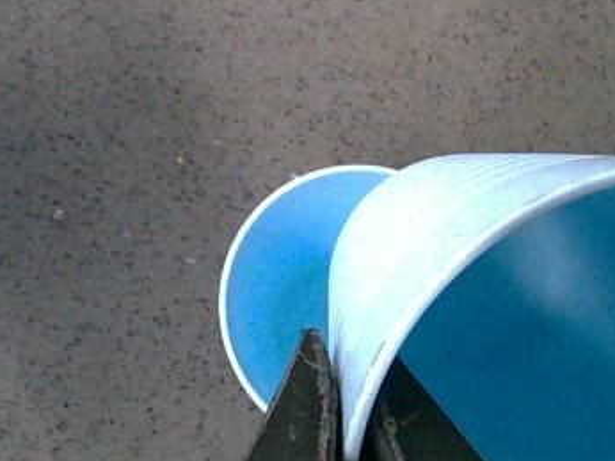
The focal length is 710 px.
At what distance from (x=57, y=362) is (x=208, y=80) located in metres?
0.12

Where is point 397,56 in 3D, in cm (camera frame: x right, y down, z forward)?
(3.8, -7.4, 29.7)

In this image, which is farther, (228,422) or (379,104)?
(379,104)

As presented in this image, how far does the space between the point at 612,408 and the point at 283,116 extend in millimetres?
177

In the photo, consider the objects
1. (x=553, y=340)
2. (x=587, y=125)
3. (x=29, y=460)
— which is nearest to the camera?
(x=553, y=340)

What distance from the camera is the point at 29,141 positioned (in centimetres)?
26.9

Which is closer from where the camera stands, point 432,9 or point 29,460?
point 29,460

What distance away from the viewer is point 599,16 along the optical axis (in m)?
0.31

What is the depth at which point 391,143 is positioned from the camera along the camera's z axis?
0.940ft

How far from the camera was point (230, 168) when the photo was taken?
0.28 meters

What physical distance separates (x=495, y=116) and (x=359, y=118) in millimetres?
57

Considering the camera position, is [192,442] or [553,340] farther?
[192,442]

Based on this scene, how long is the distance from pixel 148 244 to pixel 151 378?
0.05 metres

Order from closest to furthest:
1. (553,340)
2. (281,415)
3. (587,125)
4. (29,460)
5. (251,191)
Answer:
(281,415)
(553,340)
(29,460)
(251,191)
(587,125)

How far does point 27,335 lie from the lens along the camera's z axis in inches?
9.92

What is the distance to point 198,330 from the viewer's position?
26.0cm

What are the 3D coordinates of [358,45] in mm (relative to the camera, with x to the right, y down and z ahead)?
(21, -78, 296)

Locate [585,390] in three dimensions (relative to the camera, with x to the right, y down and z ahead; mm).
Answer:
(57, 33, 149)

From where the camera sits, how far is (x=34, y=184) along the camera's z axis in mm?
265

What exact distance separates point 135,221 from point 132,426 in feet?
0.24

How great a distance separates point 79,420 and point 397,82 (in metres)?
0.18

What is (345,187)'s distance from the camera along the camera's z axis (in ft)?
0.67

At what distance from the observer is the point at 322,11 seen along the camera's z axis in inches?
11.74
